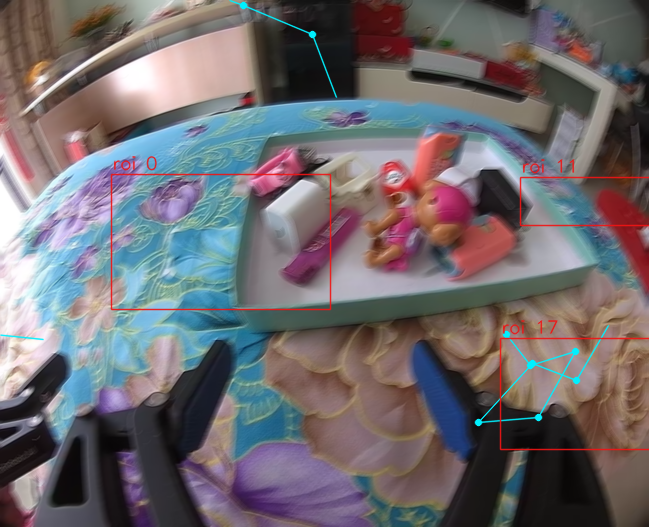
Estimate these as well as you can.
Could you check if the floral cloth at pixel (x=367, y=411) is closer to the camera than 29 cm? Yep
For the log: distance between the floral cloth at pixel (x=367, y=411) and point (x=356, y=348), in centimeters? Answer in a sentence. The Euclidean distance from the floral cloth at pixel (x=367, y=411) to point (x=356, y=348) measures 4.0 cm.
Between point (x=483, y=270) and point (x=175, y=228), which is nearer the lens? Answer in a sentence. Between point (x=175, y=228) and point (x=483, y=270), the one more in the foreground is point (x=483, y=270).
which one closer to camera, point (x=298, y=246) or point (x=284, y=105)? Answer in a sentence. Of point (x=298, y=246) and point (x=284, y=105), the lower depth value goes to point (x=298, y=246).
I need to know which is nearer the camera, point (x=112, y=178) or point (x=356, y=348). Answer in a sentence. Looking at point (x=112, y=178) and point (x=356, y=348), what sits nearer the lens is point (x=356, y=348).
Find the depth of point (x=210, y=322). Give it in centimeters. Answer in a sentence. Point (x=210, y=322) lies at roughly 17.5 cm from the camera.
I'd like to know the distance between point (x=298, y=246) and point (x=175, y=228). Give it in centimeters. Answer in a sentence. The distance separating point (x=298, y=246) and point (x=175, y=228) is roughly 14.2 cm.
